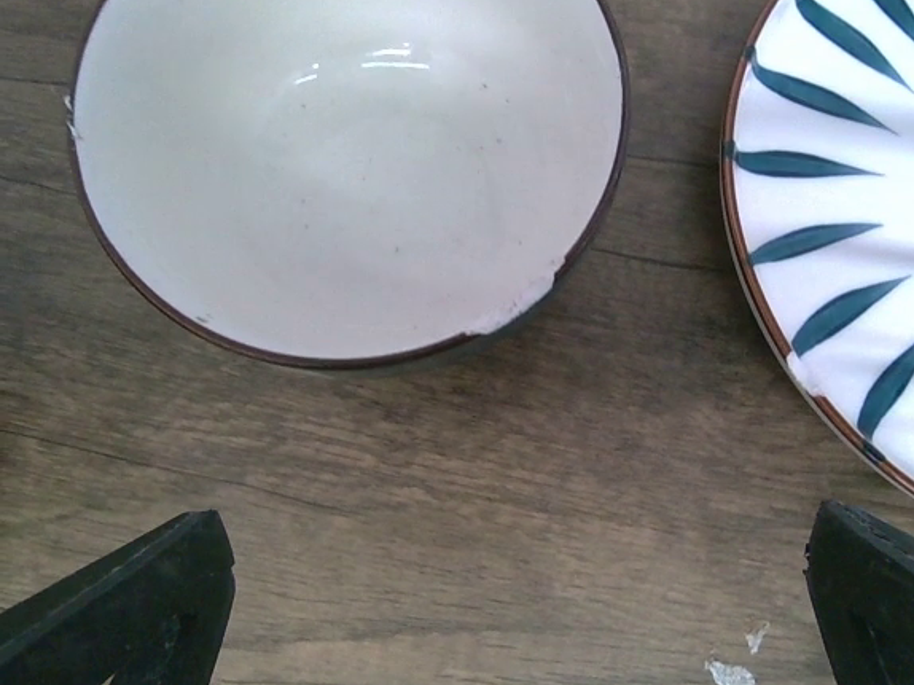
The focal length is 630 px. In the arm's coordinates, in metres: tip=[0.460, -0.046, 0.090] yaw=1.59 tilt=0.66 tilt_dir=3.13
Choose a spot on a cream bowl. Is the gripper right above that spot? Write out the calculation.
Cream bowl: pixel (347, 139)
Where the gripper would land: (515, 510)
Error right in the image ≈ -0.047 m
Error up in the image ≈ 0.103 m
Image right, in the arm's axes = (cos(yaw), sin(yaw)) = (cos(1.59), sin(1.59)) = (-0.019, 1.000)
Image up, in the arm's axes = (-sin(yaw), cos(yaw)) = (-1.000, -0.019)
Move = error right * image right + error up * image up = -0.047 * (-0.019, 1.000) + 0.103 * (-1.000, -0.019) = (-0.102, -0.049) m
Goal = tip + move = (0.460, -0.046) + (-0.102, -0.049) = (0.358, -0.095) m
Distance to move = sqrt((-0.102)^2 + (-0.049)^2) = 0.113 m
Lined up (within 0.02 m)? 0.113 >= 0.02, so no
